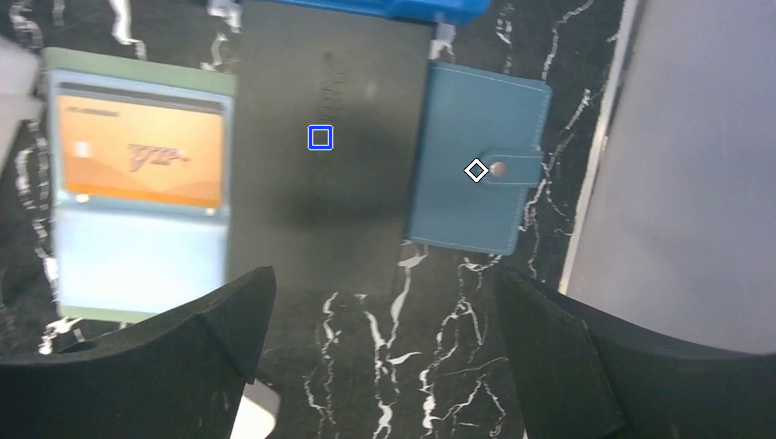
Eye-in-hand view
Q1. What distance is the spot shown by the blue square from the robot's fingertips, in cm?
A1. I'd put it at 10.0 cm.

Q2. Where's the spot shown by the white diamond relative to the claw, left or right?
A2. I'd say right.

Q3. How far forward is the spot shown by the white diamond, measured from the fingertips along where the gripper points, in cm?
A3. 9.2 cm in the pointing direction.

